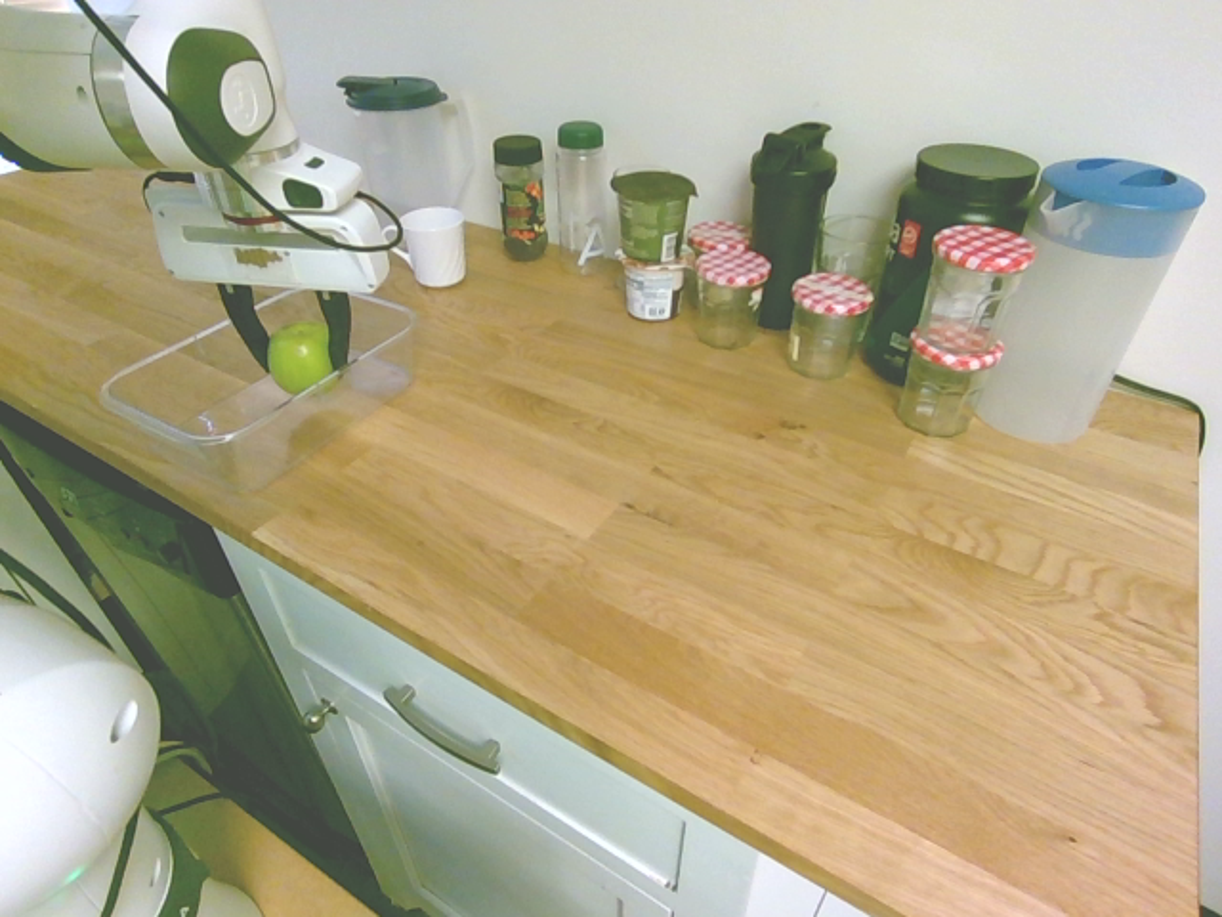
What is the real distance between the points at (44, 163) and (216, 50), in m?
0.15
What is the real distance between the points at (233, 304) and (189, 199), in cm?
10.0
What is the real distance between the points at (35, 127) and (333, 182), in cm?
19.4
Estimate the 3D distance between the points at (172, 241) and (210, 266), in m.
0.04
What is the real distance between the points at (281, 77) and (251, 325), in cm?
23.0
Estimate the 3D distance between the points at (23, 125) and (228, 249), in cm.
18.4
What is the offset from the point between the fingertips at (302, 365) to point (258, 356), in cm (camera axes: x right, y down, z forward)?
-3.7, -0.8, -1.4
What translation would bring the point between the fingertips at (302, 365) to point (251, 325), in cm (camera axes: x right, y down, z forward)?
-3.5, -3.4, -3.5
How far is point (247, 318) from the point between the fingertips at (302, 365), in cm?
6.7
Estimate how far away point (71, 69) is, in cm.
46.8
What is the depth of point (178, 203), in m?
0.64
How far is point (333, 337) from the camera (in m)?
0.71
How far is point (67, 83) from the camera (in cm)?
47.0
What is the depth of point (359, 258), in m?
0.65
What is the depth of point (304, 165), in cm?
61.7
